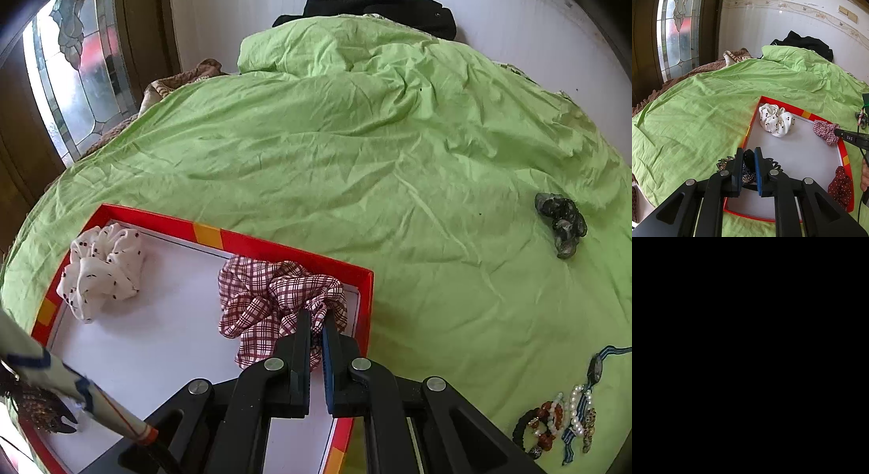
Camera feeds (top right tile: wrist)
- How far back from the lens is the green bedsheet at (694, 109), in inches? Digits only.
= 9.6
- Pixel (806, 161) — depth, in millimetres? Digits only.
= 200
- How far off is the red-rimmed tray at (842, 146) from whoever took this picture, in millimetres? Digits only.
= 228
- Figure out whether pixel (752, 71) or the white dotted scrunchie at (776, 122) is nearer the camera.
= white dotted scrunchie at (776, 122)
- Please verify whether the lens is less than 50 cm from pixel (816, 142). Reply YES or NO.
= YES.
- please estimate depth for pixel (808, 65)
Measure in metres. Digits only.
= 0.504
